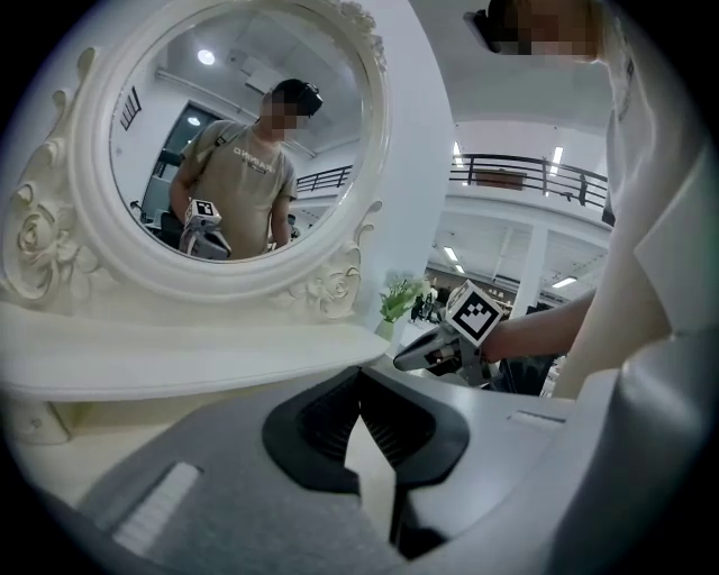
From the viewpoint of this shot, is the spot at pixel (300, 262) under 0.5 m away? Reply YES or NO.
YES.
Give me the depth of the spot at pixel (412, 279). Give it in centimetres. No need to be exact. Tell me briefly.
In this image, the depth of the spot at pixel (412, 279) is roughly 44 cm.
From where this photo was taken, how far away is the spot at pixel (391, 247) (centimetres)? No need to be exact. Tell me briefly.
Along the camera's viewing axis, the spot at pixel (391, 247) is 52 cm out.
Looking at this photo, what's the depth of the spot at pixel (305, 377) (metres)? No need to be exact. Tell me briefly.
The spot at pixel (305, 377) lies at roughly 0.23 m from the camera.
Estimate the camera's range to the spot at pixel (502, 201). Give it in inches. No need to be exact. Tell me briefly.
The spot at pixel (502, 201) lies at roughly 80 in from the camera.
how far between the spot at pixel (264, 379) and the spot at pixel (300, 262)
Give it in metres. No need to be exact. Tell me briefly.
Between the spot at pixel (264, 379) and the spot at pixel (300, 262), the distance is 0.19 m.
